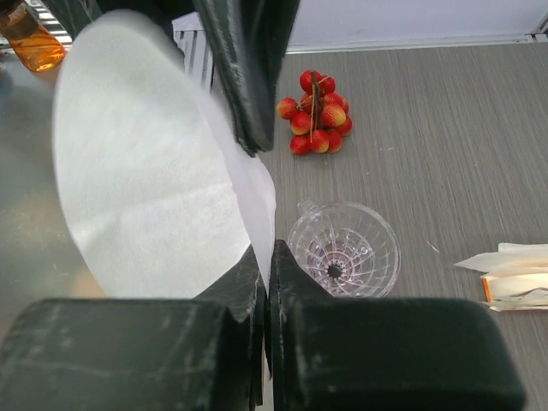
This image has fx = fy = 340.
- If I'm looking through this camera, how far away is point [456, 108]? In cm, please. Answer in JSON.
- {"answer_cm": 62}
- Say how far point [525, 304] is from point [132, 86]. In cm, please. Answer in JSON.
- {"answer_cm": 49}
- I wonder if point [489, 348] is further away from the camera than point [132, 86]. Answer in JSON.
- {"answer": false}
